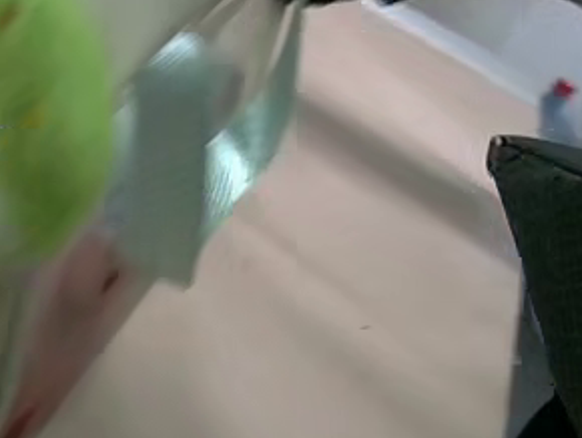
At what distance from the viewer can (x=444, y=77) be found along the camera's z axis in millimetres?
729

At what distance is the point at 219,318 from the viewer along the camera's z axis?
0.33 meters

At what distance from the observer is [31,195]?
0.350 ft

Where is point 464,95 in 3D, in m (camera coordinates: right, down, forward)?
(0.149, -0.110, 0.711)

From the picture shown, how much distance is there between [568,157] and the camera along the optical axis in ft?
0.31

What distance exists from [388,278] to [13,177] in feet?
1.08

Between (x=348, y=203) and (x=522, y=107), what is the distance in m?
0.36

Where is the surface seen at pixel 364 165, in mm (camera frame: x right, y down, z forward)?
(45, -35, 511)

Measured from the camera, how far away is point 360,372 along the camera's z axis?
1.154 ft

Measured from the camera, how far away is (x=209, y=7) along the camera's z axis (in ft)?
0.60

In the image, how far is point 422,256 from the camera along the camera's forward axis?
457 mm

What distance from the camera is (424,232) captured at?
479 millimetres

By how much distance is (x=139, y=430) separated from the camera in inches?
10.61

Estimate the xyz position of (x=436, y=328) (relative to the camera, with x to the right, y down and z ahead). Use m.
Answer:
(0.069, 0.052, 0.407)
